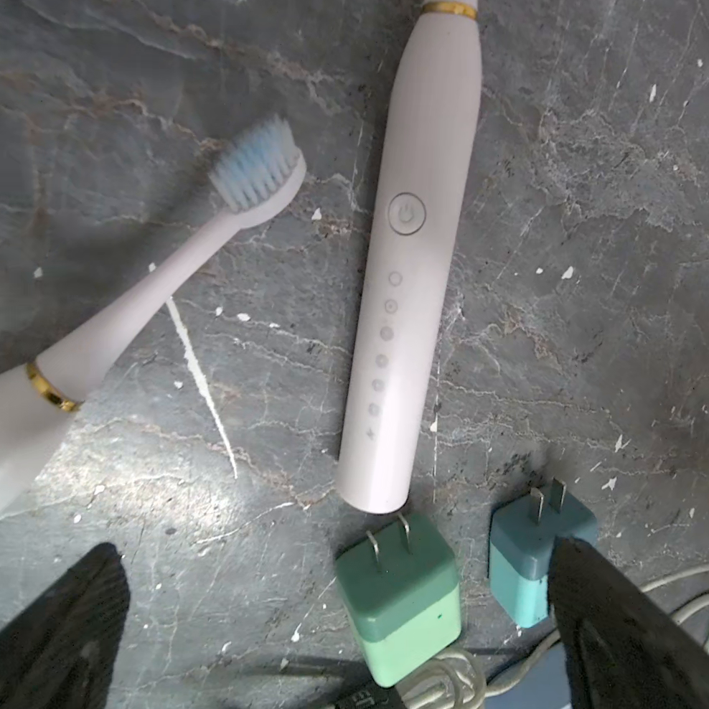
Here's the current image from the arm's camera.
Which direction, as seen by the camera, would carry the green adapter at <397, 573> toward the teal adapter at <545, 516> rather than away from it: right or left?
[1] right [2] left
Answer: [1] right
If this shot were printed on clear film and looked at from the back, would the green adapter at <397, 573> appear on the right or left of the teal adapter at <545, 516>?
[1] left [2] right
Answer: [2] right
